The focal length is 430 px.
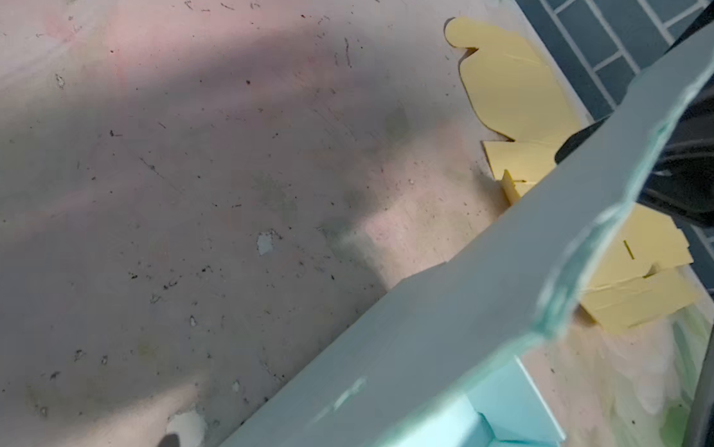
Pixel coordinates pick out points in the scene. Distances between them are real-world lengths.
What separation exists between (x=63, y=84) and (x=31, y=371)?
134 mm

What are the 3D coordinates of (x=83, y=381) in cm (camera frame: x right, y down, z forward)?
(-11.5, 6.3, 16.3)

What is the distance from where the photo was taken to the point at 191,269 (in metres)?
0.211

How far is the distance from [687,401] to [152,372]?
519 millimetres

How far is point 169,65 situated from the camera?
0.242 meters

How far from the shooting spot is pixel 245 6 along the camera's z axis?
303 mm

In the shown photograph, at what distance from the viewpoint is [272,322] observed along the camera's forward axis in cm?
23.3

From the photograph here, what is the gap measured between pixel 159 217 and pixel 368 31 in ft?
0.878

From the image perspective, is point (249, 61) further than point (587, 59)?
No

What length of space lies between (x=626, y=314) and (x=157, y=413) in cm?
43.3

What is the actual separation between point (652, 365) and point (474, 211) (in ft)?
0.777

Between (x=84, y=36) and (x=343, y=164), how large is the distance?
18.3 centimetres

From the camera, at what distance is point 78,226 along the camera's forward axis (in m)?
0.180

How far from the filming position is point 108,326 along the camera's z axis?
17.7 cm

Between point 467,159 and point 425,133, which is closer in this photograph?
point 425,133

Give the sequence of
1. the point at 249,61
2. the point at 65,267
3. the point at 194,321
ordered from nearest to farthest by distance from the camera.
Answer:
the point at 65,267, the point at 194,321, the point at 249,61

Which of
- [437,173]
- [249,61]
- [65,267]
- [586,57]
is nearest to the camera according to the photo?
[65,267]

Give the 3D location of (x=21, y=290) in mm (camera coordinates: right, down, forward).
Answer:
(-141, 27, 157)

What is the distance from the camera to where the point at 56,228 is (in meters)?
0.173

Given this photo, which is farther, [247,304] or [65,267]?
[247,304]

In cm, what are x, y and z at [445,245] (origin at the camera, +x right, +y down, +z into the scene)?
(6.1, 1.5, 35.2)

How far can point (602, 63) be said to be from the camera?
0.688 m

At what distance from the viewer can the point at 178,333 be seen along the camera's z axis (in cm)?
19.7
